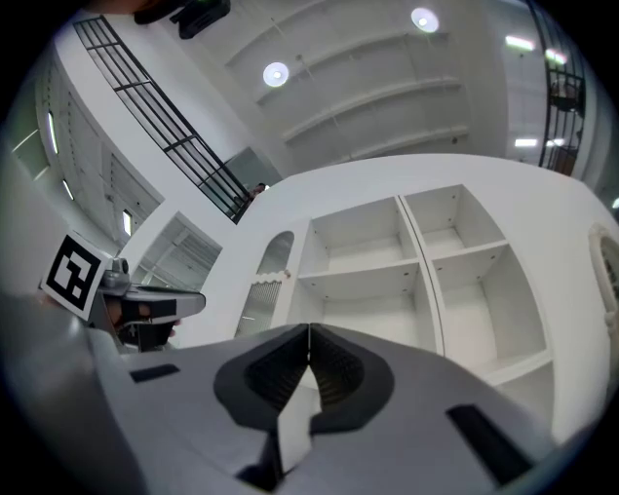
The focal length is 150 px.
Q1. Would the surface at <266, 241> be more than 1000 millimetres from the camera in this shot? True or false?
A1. False.

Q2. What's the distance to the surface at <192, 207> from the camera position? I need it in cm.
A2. That's 158.1 centimetres.

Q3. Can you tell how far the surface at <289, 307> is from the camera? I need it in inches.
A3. 17.3 inches from the camera.

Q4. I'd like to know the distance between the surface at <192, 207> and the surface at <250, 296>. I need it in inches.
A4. About 69.7 inches, straight-line.

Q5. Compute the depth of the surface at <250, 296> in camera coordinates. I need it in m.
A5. Somewhere near 0.571 metres.

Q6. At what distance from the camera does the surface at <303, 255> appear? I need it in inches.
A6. It's roughly 22.8 inches from the lens.

